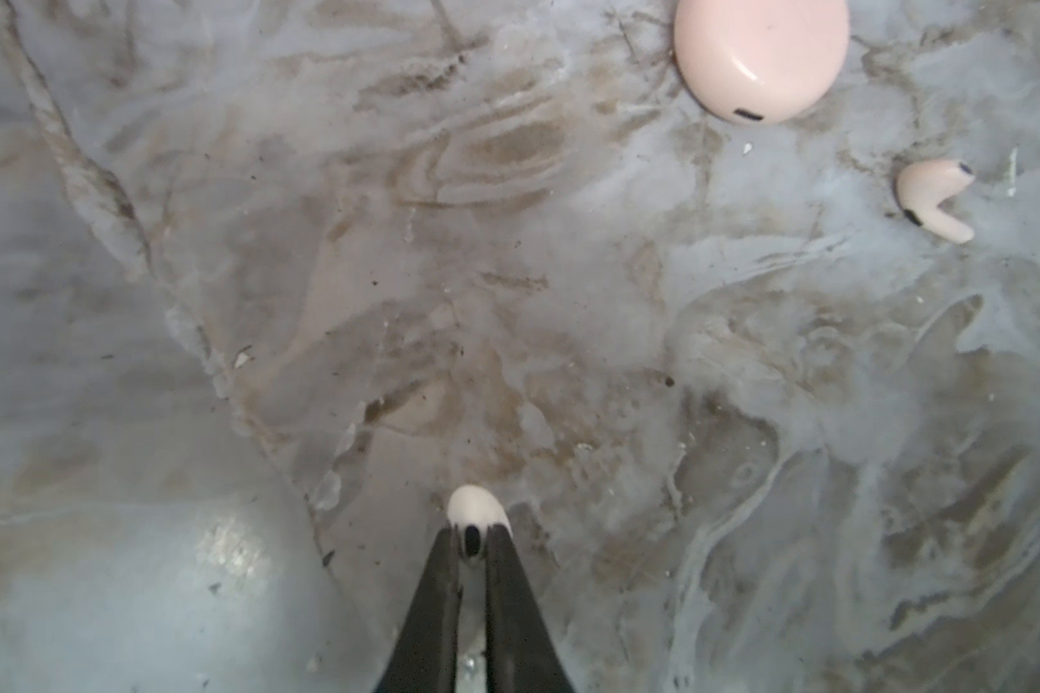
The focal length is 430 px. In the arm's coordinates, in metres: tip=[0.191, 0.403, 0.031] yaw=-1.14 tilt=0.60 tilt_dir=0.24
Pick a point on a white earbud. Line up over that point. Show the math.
White earbud: at (929, 181)
Going straight down, the gripper lands at: (461, 524)
Error right in the picture ≈ 0.146 m
Error up in the picture ≈ 0.089 m
Picture right, in the arm's axes = (cos(yaw), sin(yaw)) = (cos(-1.14), sin(-1.14)) = (0.418, -0.909)
Picture up, in the arm's axes = (-sin(yaw), cos(yaw)) = (0.909, 0.418)
Move = error right × picture right + error up × picture up = 0.146 × (0.418, -0.909) + 0.089 × (0.909, 0.418) = (0.142, -0.096) m
Goal = tip + move = (0.191, 0.403) + (0.142, -0.096) = (0.333, 0.307) m
Length of the move = √(0.142² + (-0.096)²) = 0.171 m
Lined up before moving (within 0.02 m)? 0.171 ≥ 0.02, so no
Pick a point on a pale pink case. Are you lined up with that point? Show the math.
Pale pink case: at (762, 18)
Going straight down, the gripper lands at: (461, 524)
Error right in the picture ≈ 0.079 m
Error up in the picture ≈ 0.123 m
Picture right, in the arm's axes = (cos(yaw), sin(yaw)) = (cos(-1.14), sin(-1.14)) = (0.418, -0.909)
Picture up, in the arm's axes = (-sin(yaw), cos(yaw)) = (0.909, 0.418)
Move = error right × picture right + error up × picture up = 0.079 × (0.418, -0.909) + 0.123 × (0.909, 0.418) = (0.145, -0.020) m
Goal = tip + move = (0.191, 0.403) + (0.145, -0.020) = (0.336, 0.383) m
Length of the move = √(0.145² + (-0.020)²) = 0.146 m
Lined up (within 0.02 m)? 0.146 ≥ 0.02, so no
